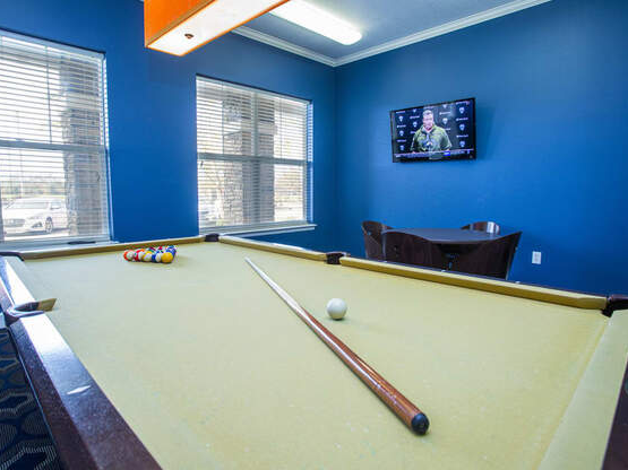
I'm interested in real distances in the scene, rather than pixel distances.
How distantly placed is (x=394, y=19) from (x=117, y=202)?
3084mm

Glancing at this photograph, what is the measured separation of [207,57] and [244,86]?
1.61 ft

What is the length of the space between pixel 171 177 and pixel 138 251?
1546 mm

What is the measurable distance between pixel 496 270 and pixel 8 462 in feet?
8.81

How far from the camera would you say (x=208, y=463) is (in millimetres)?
479

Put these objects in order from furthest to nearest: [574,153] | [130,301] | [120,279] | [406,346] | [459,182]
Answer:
1. [459,182]
2. [574,153]
3. [120,279]
4. [130,301]
5. [406,346]

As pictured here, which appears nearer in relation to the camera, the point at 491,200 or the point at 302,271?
the point at 302,271

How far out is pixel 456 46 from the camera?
3710 mm

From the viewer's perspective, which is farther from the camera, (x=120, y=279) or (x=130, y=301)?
(x=120, y=279)

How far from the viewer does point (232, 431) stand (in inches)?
21.7

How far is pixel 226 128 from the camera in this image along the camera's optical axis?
3834 millimetres

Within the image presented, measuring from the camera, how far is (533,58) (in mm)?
3273

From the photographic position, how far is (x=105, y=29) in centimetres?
288

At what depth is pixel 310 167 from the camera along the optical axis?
467 cm

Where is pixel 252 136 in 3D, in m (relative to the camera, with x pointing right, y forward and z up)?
(-0.68, 4.08, 1.11)

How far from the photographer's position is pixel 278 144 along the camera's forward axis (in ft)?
14.3

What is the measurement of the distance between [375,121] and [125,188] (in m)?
2.86

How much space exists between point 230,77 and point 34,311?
3254 millimetres

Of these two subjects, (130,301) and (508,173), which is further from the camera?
(508,173)

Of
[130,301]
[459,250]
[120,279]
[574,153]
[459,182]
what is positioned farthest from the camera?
[459,182]

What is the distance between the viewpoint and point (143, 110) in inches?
123

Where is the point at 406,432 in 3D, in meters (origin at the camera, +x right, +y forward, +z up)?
(0.14, 0.55, -0.29)

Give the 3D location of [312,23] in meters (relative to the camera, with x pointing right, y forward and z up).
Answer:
(-0.01, 3.43, 1.99)
